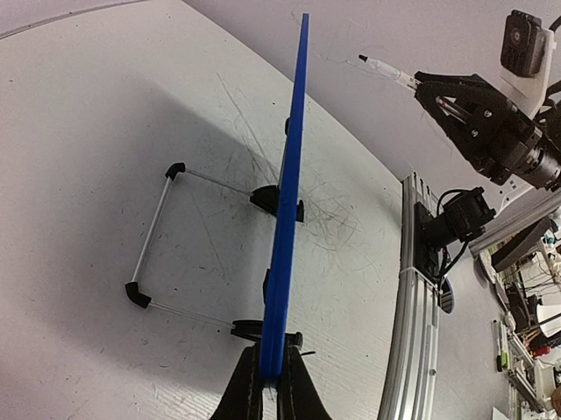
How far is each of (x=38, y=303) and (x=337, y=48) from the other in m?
0.65

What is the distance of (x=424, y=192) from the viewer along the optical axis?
66.0 cm

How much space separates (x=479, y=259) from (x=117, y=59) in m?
1.02

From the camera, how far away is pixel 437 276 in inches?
19.77

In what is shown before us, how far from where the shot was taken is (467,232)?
45.4cm

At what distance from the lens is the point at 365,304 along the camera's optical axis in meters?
0.38

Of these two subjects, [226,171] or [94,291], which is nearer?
[94,291]

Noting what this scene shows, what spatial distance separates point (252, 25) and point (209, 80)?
0.837 ft

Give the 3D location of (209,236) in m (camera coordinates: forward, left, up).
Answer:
(0.304, 0.065, -0.033)

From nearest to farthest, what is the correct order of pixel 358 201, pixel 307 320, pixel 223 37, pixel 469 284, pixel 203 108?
pixel 307 320 → pixel 203 108 → pixel 358 201 → pixel 223 37 → pixel 469 284

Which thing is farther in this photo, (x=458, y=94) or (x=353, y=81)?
(x=353, y=81)

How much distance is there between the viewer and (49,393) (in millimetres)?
144

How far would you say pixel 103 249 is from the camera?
231 millimetres

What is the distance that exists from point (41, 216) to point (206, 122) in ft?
0.81

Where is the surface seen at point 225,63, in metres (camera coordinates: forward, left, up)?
(0.507, 0.088, 0.262)

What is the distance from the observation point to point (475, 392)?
1.401 feet

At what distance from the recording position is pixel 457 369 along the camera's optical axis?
0.43m
